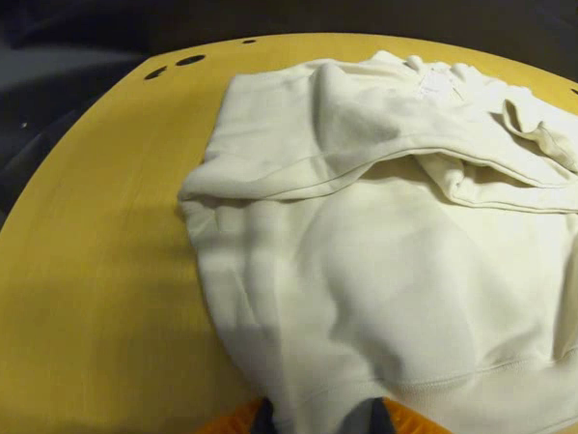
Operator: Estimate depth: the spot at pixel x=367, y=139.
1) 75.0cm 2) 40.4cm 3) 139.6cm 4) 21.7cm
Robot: 4
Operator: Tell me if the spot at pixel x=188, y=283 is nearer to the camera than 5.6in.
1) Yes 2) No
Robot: 2
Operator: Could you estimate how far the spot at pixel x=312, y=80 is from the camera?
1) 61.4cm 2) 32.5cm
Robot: 2
